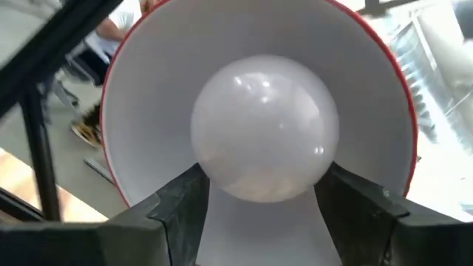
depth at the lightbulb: 81 millimetres
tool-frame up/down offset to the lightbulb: 27 millimetres up
